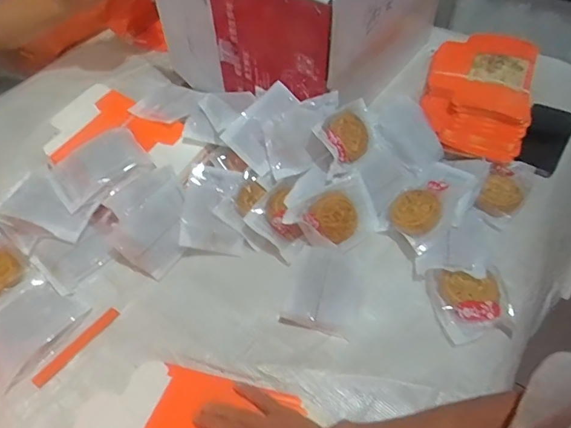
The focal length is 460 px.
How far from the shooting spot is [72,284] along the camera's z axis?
61.3cm

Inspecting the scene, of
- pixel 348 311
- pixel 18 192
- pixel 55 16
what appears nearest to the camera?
pixel 348 311

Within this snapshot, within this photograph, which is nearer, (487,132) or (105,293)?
(105,293)

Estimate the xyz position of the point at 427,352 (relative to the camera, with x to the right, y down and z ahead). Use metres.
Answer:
(0.171, 0.167, 0.561)

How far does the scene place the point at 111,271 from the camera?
2.062 ft

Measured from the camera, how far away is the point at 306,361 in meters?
0.56

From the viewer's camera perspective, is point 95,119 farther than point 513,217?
Yes

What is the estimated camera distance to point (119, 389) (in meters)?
0.54

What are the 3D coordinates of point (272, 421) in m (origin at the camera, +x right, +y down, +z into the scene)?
(-0.014, 0.220, 0.493)

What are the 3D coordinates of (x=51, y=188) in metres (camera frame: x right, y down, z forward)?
(-0.334, -0.036, 0.654)

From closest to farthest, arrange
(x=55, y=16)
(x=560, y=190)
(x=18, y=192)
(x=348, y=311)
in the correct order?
1. (x=348, y=311)
2. (x=18, y=192)
3. (x=560, y=190)
4. (x=55, y=16)

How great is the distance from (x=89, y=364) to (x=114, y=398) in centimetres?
5.3

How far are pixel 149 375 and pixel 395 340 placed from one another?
0.981ft

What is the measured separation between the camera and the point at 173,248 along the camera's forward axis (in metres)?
0.64

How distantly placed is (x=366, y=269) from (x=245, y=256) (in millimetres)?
167

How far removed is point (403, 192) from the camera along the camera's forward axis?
2.242 ft

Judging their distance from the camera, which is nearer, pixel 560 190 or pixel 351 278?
pixel 351 278

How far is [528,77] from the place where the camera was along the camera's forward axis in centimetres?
80.8

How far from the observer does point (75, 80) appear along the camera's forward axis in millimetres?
902

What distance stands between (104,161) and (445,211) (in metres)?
0.48

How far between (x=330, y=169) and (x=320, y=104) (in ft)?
0.33

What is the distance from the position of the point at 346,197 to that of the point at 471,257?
18.3 cm

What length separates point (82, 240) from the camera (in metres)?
0.65
